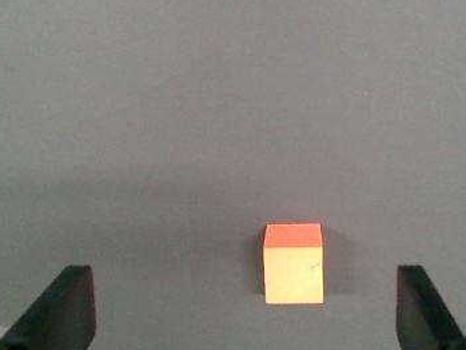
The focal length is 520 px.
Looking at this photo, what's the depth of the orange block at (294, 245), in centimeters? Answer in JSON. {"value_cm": 52.9}
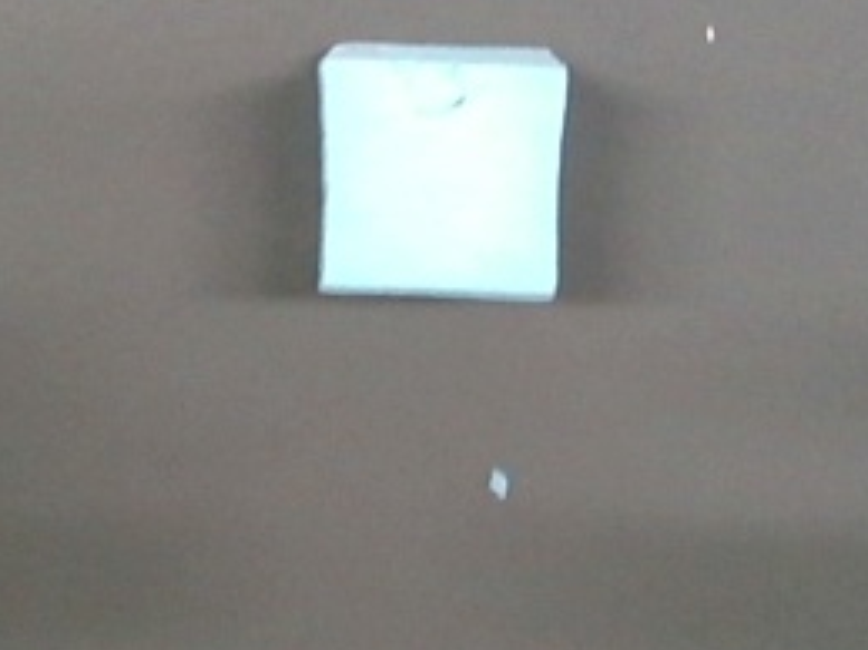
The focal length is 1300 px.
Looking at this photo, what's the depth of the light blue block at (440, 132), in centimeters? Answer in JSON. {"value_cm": 32.5}
